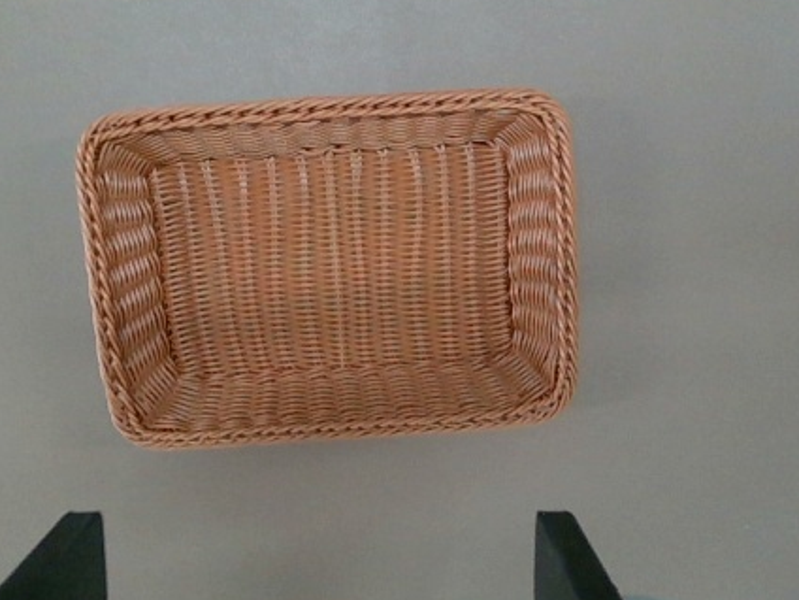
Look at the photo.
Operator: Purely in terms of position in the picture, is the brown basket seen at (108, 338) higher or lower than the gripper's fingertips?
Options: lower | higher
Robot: higher
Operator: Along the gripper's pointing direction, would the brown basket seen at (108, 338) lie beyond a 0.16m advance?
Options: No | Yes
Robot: Yes
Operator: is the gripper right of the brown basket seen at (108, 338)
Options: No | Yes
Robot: Yes
